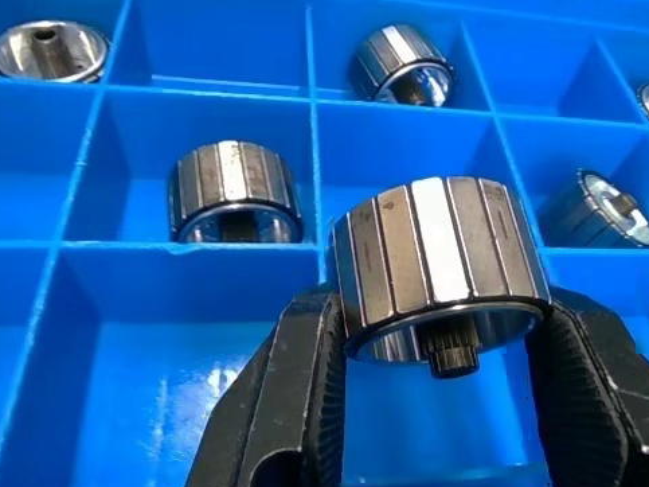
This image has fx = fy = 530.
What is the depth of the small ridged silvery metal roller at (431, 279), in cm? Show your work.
True span ≈ 3.2 cm
Endpoints: (342, 299), (537, 257)
Span in pixels = √((537 − 342)² + (299 − 257)²) = 199 px
Distance = focal length × true span / span in pixels = 530 × 3.2 / 199 = 8.5 cm
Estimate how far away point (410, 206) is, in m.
0.086
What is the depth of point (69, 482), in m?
0.107
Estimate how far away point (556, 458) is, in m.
0.078
